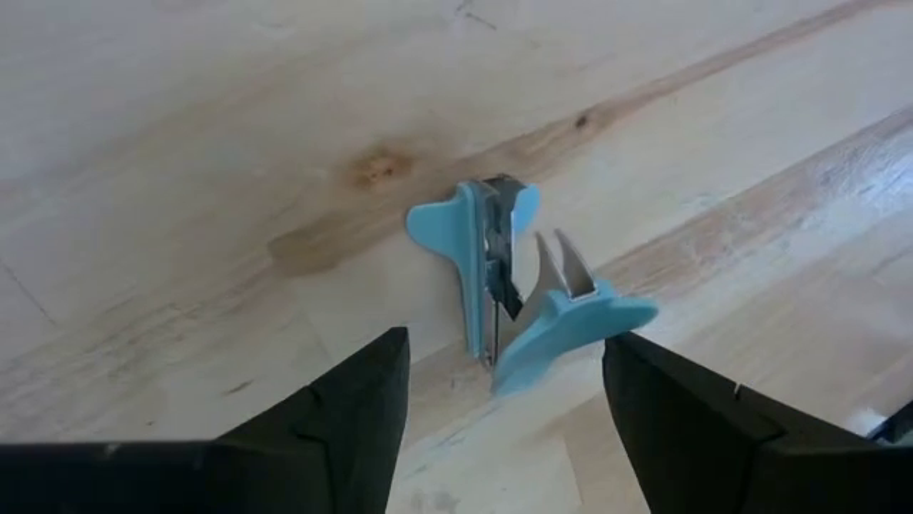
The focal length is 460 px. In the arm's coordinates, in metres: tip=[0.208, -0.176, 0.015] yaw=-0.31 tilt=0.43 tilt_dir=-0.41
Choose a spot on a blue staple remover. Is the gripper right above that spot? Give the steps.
Blue staple remover: at (502, 286)
Going straight down, the gripper lands at: (502, 342)
Gap right in the picture ≈ 0.007 m
Gap up in the picture ≈ 0.008 m
Picture right, in the arm's axes = (cos(yaw), sin(yaw)) = (cos(-0.31), sin(-0.31)) = (0.952, -0.305)
Picture up, in the arm's axes = (-sin(yaw), cos(yaw)) = (0.305, 0.952)
Move = gap right × picture right + gap up × picture up = 0.007 × (0.952, -0.305) + 0.008 × (0.305, 0.952) = (0.009, 0.005) m
Target = tip + move = (0.208, -0.176) + (0.009, 0.005) = (0.217, -0.171) m
Distance to move = √(0.009² + 0.005²) = 0.010 m
Lined up (within 0.02 m)? 0.010 < 0.02, so yes
